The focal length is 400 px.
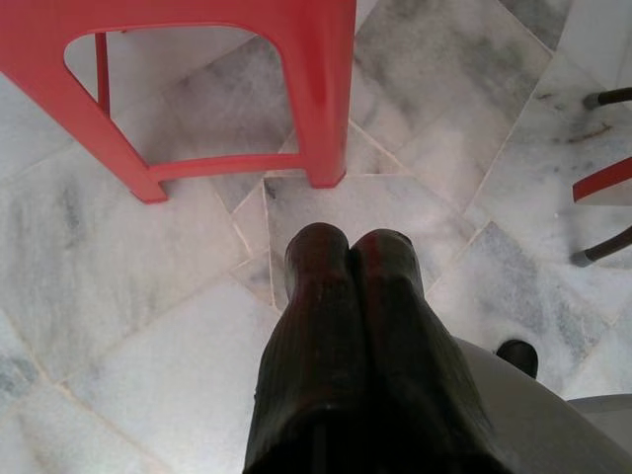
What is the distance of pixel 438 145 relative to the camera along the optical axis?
67.5cm

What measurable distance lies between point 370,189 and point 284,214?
14.7cm

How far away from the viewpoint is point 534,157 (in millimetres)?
681

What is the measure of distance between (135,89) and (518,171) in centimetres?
65.5

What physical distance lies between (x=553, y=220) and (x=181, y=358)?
2.126ft

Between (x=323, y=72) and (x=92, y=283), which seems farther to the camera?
(x=92, y=283)

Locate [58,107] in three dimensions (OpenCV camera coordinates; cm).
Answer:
(-22.3, -11.2, 34.0)

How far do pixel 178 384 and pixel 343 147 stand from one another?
1.436 feet

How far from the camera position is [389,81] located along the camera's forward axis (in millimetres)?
683

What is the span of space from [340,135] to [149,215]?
1.149 feet

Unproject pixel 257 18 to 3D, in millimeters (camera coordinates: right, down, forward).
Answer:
(-39, -139, 252)

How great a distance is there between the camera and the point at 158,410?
2.025 ft

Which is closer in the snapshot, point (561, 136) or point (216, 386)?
point (216, 386)

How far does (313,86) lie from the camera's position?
344mm

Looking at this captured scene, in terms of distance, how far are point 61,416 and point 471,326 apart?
2.147 feet

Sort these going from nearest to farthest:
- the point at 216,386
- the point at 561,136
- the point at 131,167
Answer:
the point at 131,167, the point at 216,386, the point at 561,136

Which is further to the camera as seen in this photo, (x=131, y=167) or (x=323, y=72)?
(x=131, y=167)

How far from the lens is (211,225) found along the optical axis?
2.112 feet

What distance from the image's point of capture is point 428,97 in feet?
2.244

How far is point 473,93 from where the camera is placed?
2.261 ft

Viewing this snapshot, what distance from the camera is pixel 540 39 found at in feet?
2.318

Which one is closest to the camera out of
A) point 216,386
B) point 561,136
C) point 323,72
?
point 323,72

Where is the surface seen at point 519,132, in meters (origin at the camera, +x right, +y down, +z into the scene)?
(0.343, -0.180, 0.685)
